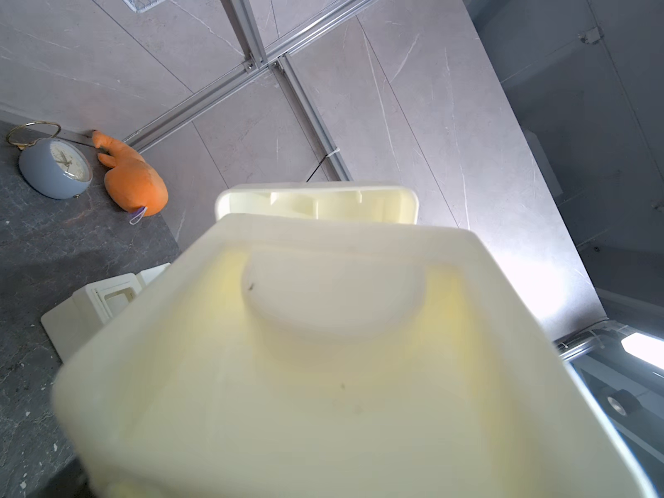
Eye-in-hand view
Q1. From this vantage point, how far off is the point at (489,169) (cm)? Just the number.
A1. 76.6

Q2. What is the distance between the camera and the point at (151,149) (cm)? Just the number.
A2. 71.3

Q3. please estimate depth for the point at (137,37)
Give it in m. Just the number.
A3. 0.434

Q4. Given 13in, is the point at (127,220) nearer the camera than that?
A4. nope

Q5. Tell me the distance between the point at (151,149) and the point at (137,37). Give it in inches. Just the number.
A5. 13.2

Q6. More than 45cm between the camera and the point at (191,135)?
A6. yep

